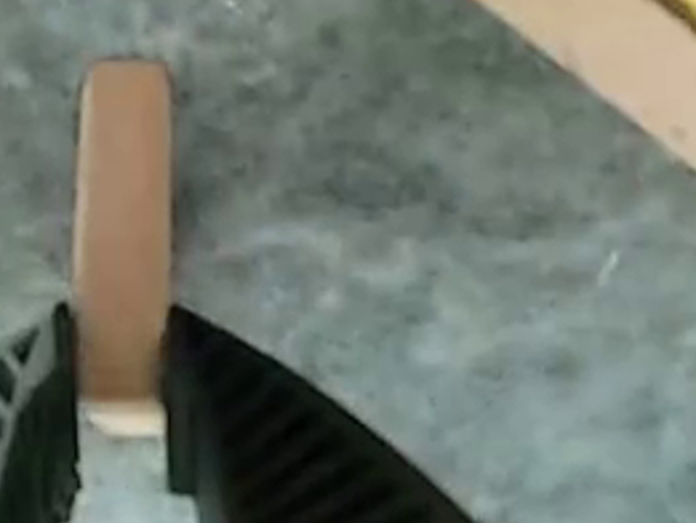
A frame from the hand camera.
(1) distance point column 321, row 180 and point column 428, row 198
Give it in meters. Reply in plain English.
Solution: Straight line: 0.011 metres.
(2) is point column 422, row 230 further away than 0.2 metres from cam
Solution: no
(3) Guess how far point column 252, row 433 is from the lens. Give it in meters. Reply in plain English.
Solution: Point column 252, row 433 sits about 0.104 metres away.
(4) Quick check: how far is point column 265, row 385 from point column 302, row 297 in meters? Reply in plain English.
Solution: Best guess: 0.020 metres.
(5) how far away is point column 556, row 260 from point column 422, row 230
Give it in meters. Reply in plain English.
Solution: Just about 0.014 metres.
